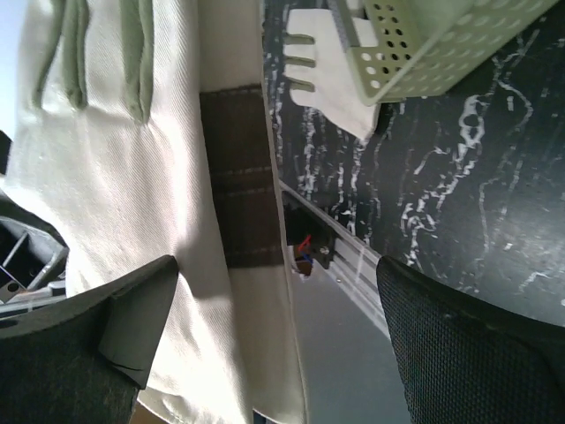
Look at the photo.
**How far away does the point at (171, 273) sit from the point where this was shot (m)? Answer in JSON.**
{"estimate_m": 0.139}

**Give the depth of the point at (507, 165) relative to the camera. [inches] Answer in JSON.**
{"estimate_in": 10.9}

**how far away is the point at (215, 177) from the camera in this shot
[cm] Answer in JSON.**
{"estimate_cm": 14.3}

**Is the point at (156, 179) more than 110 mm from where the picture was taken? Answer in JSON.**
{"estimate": true}

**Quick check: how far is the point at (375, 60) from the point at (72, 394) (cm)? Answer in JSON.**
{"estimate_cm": 33.5}

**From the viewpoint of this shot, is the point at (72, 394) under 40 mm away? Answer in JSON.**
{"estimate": false}

